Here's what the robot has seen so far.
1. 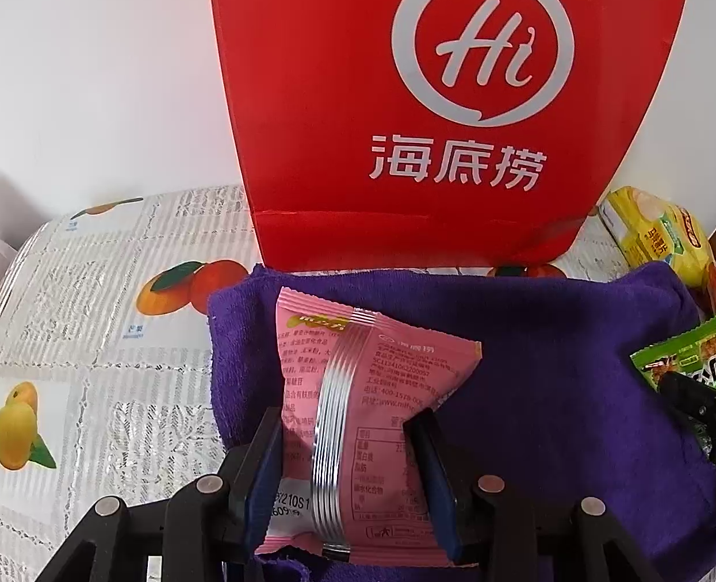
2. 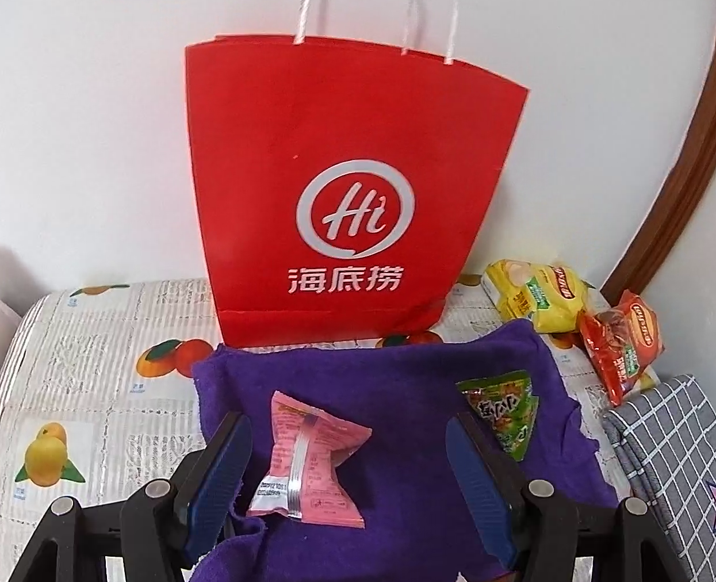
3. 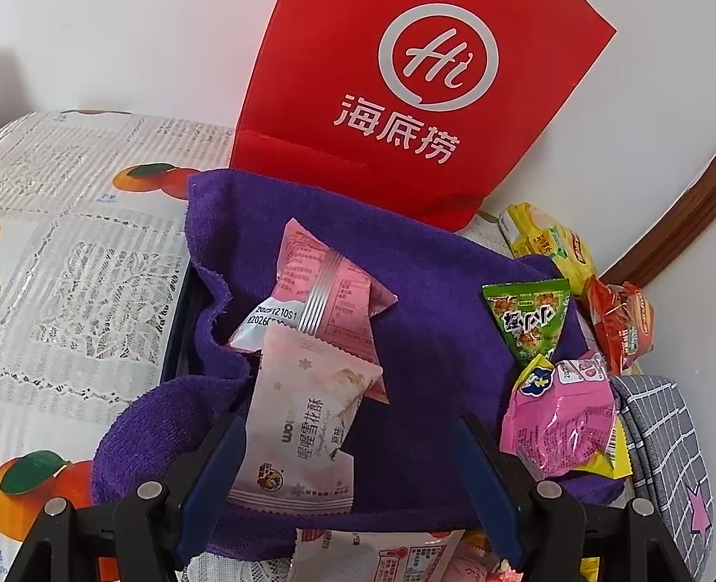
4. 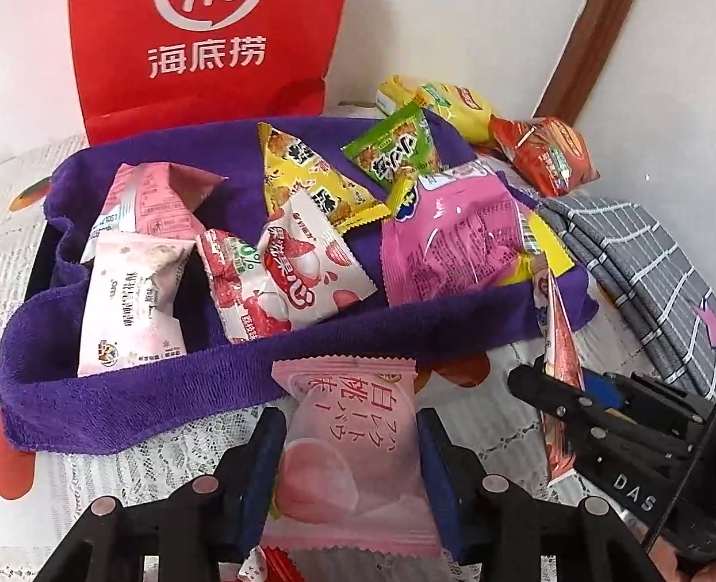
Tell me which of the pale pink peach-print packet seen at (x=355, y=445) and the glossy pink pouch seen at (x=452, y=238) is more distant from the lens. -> the glossy pink pouch
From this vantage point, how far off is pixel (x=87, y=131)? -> 21.6 cm
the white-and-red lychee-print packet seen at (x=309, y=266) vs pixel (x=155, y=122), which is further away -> pixel (x=155, y=122)
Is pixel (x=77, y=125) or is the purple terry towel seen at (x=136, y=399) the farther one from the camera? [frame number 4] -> pixel (x=77, y=125)
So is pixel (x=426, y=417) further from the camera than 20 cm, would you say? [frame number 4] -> no
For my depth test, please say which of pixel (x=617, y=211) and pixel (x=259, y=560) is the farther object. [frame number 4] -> pixel (x=617, y=211)
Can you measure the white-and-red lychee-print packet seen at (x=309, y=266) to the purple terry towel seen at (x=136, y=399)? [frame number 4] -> 10.5 cm
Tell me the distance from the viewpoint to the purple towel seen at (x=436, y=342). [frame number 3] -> 23.9 cm
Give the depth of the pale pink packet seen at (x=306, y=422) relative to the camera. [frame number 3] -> 12.8 cm
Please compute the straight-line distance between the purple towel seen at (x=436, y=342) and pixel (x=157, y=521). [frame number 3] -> 20.8 cm
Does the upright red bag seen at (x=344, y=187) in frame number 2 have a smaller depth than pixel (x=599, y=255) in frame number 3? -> yes
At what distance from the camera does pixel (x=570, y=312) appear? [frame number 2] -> 40.9 cm
